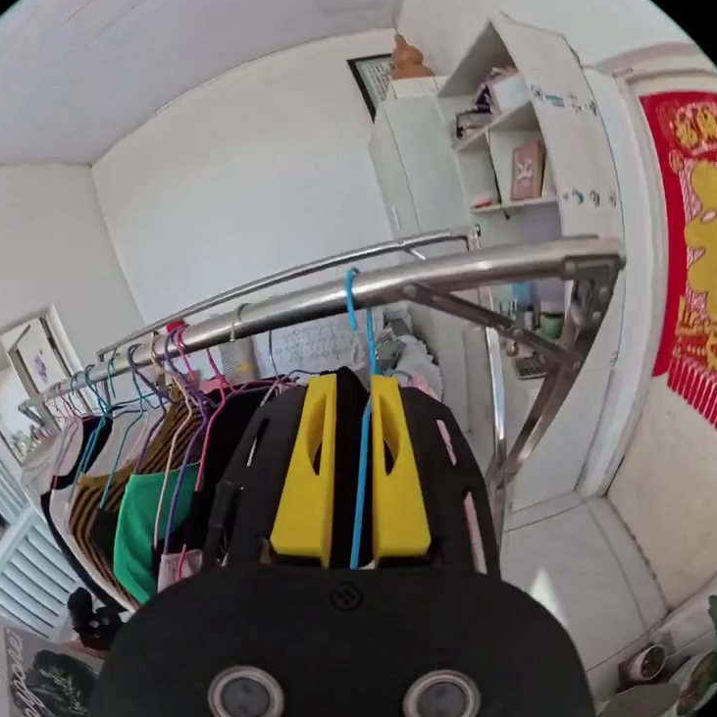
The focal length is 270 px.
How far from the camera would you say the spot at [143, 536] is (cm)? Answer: 20.1 cm
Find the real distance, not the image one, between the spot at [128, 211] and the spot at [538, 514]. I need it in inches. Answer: 131.8 in
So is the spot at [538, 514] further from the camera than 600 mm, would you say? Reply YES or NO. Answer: YES
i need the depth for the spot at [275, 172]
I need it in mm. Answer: 1603 mm
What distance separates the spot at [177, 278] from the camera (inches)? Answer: 71.7 in
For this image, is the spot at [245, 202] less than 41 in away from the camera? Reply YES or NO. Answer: NO
